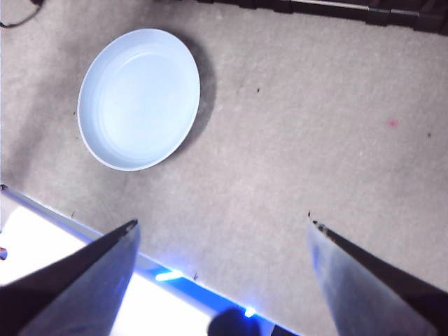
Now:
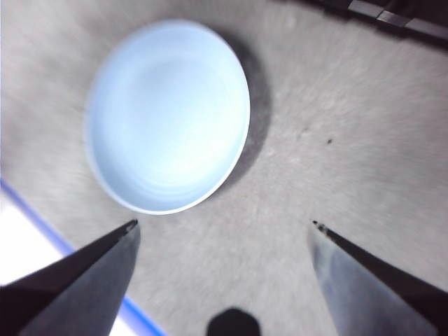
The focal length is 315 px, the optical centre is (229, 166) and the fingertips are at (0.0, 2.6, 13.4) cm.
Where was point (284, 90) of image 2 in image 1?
[222, 63]
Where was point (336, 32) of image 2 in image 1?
[250, 17]
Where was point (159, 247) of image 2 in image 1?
[150, 199]
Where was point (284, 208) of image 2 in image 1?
[236, 144]
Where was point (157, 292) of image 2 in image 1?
[153, 233]
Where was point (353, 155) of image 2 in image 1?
[274, 95]
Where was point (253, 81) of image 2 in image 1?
[199, 61]
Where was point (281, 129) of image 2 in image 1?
[225, 90]
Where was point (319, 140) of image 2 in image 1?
[251, 91]
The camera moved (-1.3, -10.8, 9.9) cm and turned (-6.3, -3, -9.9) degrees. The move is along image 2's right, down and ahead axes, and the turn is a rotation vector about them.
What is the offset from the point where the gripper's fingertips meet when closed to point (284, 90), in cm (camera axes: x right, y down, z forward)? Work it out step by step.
Same point in image 1: (222, 63)
Lens distortion: small
Corrected for the turn = (222, 63) rotated by (6.3, 3, 9.9) degrees = (260, 25)
Parallax in y = 25 - 90 = -65 px
Pixels from centre = 25 - 166 = -141 px
Depth = (focal length · move down - pixels from centre · move ahead) / parallax = (315 · (-10.8) - (-141) · 9.9) / (-65) = (-3402 - (-1395.9)) / (-65) = -2006.1 / (-65) = 30.9 cm
Right of the camera = (x - centre x) · depth / focal length = (284 - 229) · 30.9 / 315 = 5.4 cm
Down from the camera = (y - centre y) · depth / focal length = (90 - 166) · 30.9 / 315 = -7.5 cm
Offset = (right, down, depth) - fingertips = (5.4, -7.5, 30.9) - (0.0, 2.6, 13.4) = (5.4, -10.1, 17.5) cm
Is that point where the fingertips would close? no
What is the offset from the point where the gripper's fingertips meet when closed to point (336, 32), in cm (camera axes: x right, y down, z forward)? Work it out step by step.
Same point in image 1: (250, 17)
Lens distortion: small
Corrected for the turn = (250, 17) rotated by (6.3, 3, 9.9) degrees = (299, -21)
Parallax in y = -21 - 32 = -53 px
Pixels from centre = -21 - 166 = -187 px
Depth = (focal length · move down - pixels from centre · move ahead) / parallax = (315 · (-10.8) - (-187) · 9.9) / (-53) = (-3402 - (-1851.3)) / (-53) = -1550.7 / (-53) = 29.3 cm
Right of the camera = (x - centre x) · depth / focal length = (336 - 229) · 29.3 / 315 = 10.0 cm
Down from the camera = (y - centre y) · depth / focal length = (32 - 166) · 29.3 / 315 = -12.5 cm
Offset = (right, down, depth) - fingertips = (10.0, -12.5, 29.3) - (0.0, 2.6, 13.4) = (10.0, -15.1, 15.9) cm
Is that point where the fingertips would close? no
